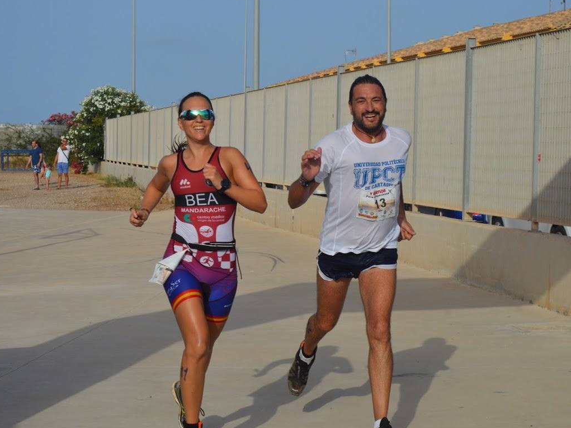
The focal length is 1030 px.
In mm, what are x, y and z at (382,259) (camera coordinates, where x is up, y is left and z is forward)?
(-253, -536, 5680)

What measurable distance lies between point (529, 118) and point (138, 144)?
30.6 m

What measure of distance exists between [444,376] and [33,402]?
8.88 ft

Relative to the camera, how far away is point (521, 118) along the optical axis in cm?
1054

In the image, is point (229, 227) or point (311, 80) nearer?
point (229, 227)

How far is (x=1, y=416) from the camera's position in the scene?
604 cm

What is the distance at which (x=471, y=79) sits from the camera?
38.5 feet

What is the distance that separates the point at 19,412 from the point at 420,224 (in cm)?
759

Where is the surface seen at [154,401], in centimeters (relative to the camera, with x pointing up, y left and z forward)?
(-117, 82, 640)

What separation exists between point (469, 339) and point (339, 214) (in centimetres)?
302

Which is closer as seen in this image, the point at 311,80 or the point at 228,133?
the point at 311,80

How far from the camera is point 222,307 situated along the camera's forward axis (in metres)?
5.45

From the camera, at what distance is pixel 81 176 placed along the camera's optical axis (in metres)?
52.4

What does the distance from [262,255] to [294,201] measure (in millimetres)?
9095

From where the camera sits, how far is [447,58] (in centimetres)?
1236

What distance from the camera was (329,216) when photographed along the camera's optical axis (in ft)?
19.0

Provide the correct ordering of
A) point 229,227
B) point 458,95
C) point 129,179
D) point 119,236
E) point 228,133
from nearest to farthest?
point 229,227
point 458,95
point 119,236
point 228,133
point 129,179

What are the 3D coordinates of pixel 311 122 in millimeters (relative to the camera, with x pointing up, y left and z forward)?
(1612, -454, 18067)

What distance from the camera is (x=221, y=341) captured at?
27.5 ft

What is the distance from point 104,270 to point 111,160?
1449 inches

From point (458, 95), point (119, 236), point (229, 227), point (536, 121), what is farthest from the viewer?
point (119, 236)

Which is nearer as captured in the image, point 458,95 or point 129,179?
point 458,95

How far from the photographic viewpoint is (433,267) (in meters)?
12.4
